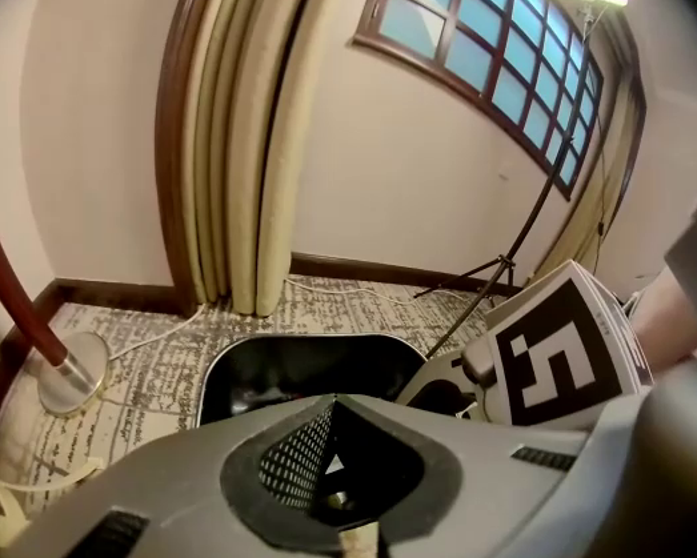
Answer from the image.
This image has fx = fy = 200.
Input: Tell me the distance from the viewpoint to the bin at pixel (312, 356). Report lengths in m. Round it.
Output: 0.27 meters or so.
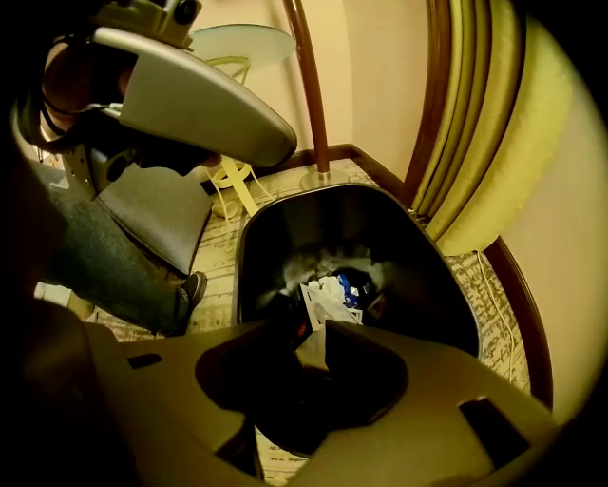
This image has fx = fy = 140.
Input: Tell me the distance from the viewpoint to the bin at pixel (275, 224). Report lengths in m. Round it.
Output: 0.22 meters or so.
